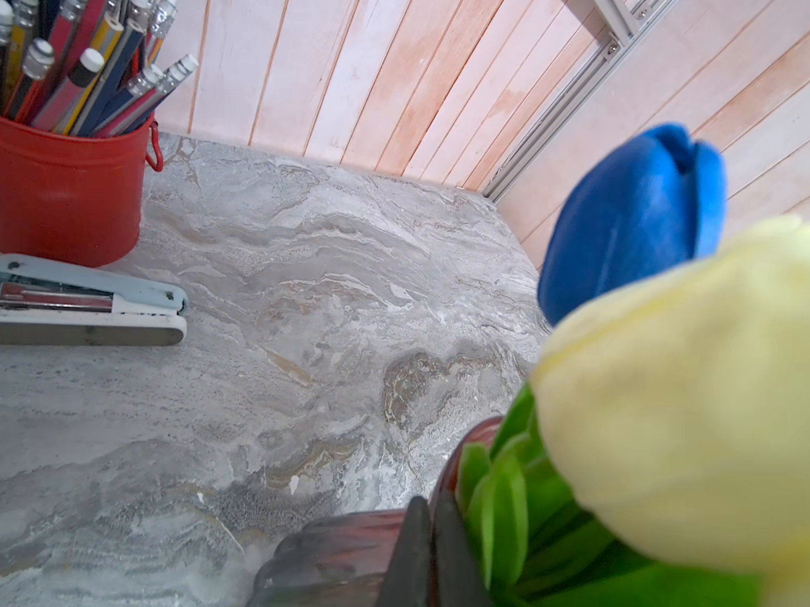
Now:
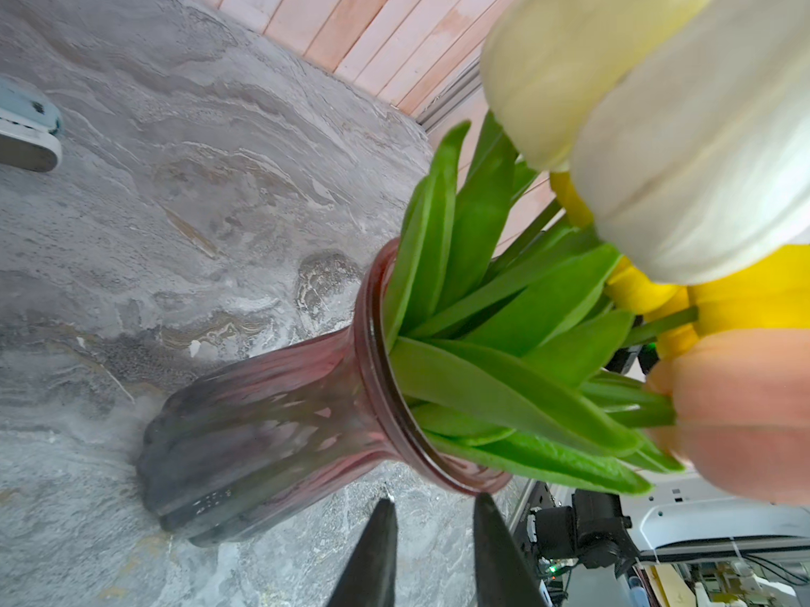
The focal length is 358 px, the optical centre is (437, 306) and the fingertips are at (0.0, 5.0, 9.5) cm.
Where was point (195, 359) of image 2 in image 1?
[294, 495]
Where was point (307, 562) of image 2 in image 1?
out of view
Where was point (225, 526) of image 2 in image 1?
out of view
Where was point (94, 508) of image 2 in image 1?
out of view
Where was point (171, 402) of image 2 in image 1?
[273, 555]
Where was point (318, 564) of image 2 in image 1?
out of view
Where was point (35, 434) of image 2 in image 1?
[163, 600]
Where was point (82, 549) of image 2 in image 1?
out of view
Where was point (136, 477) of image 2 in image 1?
out of view
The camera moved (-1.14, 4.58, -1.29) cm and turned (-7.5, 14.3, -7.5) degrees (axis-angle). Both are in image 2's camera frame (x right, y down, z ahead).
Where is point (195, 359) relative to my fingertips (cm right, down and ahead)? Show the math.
Same point in image 1: (294, 495)
Lens distortion: small, but non-square pixels can throw off triangulation
Depth by eye ≈ 26.6 cm
Right of the camera ≈ -18.0 cm
Down from the camera ≈ 3.6 cm
Offset = (right, down, depth) − fingertips = (-18.0, 3.6, 26.6) − (0.0, 5.0, 9.5) = (-18.0, -1.4, 17.1) cm
Would the fingertips close on that exact spot? no
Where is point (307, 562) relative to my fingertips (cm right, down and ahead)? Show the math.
Same point in image 1: out of view, so can't triangulate
Depth by eye ≈ 27.3 cm
Right of the camera ≈ -9.9 cm
Down from the camera ≈ 18.2 cm
Offset = (right, down, depth) − fingertips = (-9.9, 18.2, 27.3) − (0.0, 5.0, 9.5) = (-9.9, 13.2, 17.8) cm
Would the fingertips close on that exact spot? no
